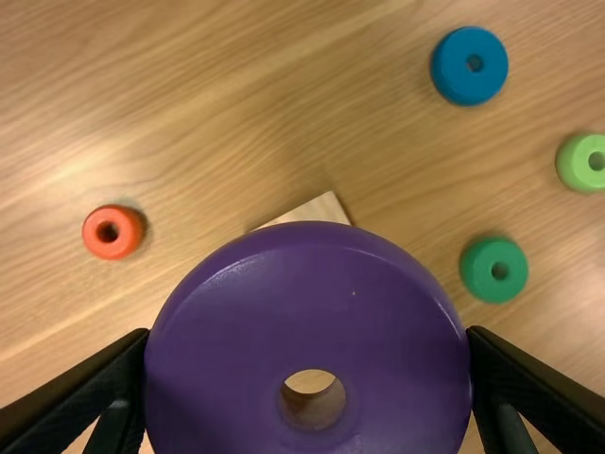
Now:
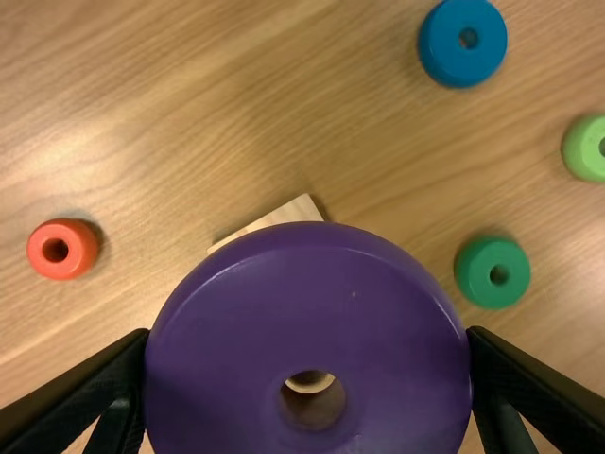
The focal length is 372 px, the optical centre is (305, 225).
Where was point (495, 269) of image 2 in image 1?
[496, 265]
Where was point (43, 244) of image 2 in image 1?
[97, 226]
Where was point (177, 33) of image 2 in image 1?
[222, 49]
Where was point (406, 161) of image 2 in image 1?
[418, 167]
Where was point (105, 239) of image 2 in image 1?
[149, 226]
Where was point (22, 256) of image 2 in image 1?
[75, 238]
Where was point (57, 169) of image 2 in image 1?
[110, 162]
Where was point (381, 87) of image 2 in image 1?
[397, 102]
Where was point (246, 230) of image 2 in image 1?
[276, 221]
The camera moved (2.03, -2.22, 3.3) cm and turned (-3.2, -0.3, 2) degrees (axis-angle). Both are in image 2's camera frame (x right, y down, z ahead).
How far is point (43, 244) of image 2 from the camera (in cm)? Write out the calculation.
Match in image 1: (97, 226)
Lens distortion: small
Corrected for the turn = (97, 226) rotated by (3.2, 0.3, -2) degrees = (99, 212)
Parallax in x = 99 - 43 = 56 px
Pixels from centre = 99 - 305 = -206 px
Depth = (focal length * move right - pixels from centre * move ahead) / parallax = (372 * 2.03 - (-206) * 3.3) / 56 = (755.16 - (-679.8)) / 56 = 1434.96 / 56 = 25.6 cm
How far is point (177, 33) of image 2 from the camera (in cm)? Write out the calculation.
Match in image 1: (222, 49)
Lens distortion: small
Corrected for the turn = (222, 49) rotated by (3.2, 0.3, -2) degrees = (215, 26)
Parallax in x = 215 - 177 = 38 px
Pixels from centre = 215 - 305 = -90 px
Depth = (focal length * move right - pixels from centre * move ahead) / parallax = (372 * 2.03 - (-90) * 3.3) / 38 = (755.16 - (-297)) / 38 = 1052.16 / 38 = 27.7 cm
